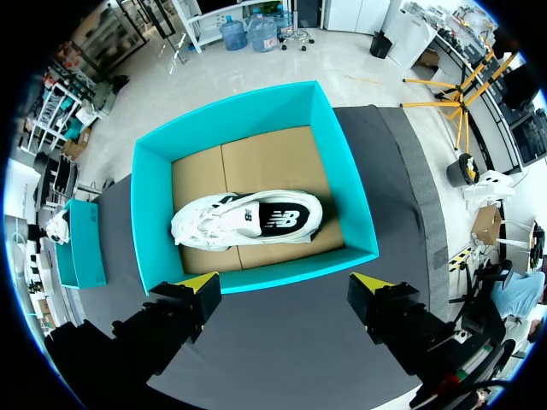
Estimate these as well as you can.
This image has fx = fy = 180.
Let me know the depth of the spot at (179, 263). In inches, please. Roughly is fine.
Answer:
approx. 13 in
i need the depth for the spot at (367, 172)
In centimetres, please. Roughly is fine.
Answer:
approx. 37 cm
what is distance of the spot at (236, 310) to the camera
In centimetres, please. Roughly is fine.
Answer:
approx. 34 cm
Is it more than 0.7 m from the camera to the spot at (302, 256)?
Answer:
nope
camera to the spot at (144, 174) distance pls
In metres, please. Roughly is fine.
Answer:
approx. 0.27 m
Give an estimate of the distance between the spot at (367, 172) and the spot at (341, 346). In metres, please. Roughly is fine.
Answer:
approx. 0.41 m
